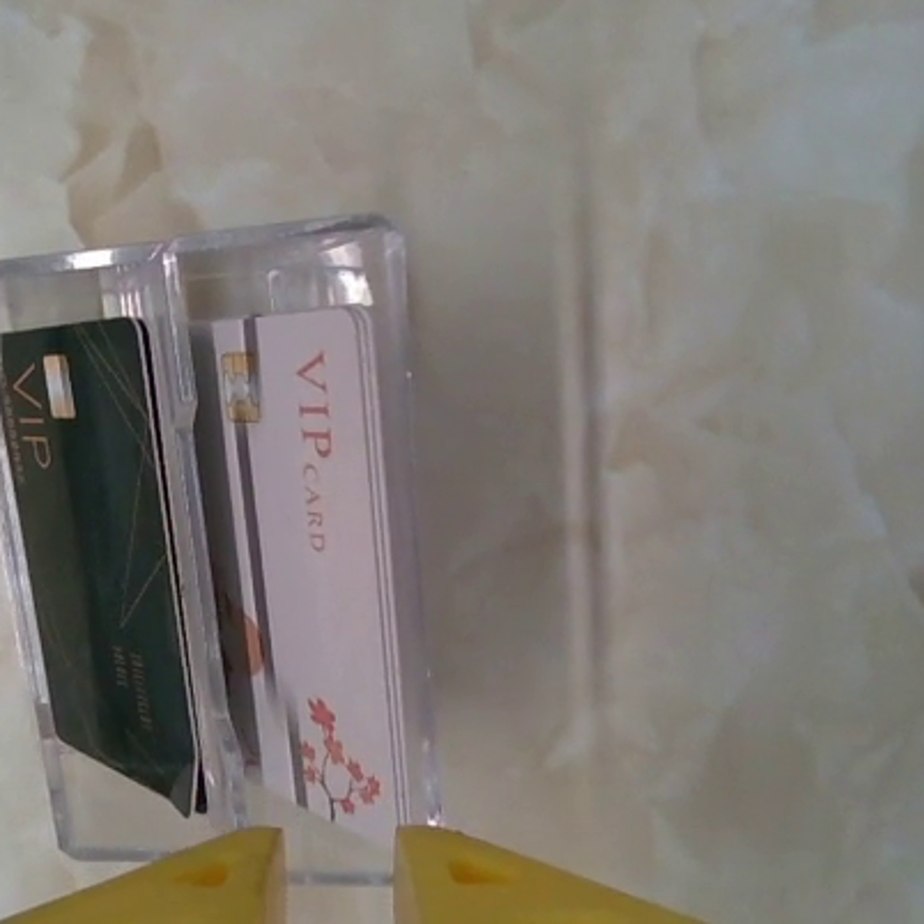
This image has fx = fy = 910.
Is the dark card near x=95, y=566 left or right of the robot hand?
Left.
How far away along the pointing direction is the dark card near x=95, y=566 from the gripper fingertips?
Approximately 0.077 meters.
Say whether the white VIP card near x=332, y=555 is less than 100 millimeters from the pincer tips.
Yes.
